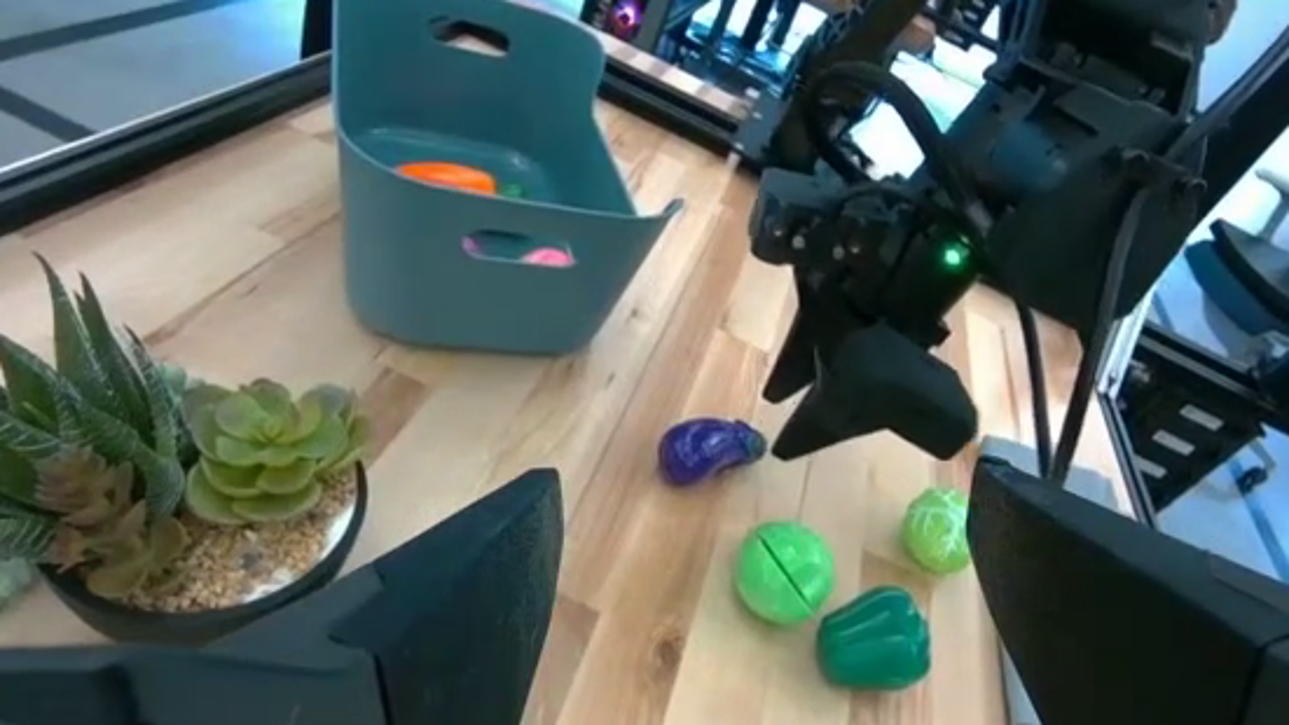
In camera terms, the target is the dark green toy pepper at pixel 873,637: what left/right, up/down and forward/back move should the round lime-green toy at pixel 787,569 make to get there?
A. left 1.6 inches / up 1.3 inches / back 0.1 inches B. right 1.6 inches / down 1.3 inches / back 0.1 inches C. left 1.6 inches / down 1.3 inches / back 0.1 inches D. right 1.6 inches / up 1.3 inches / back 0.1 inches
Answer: B.
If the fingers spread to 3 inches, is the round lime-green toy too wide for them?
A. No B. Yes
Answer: A.
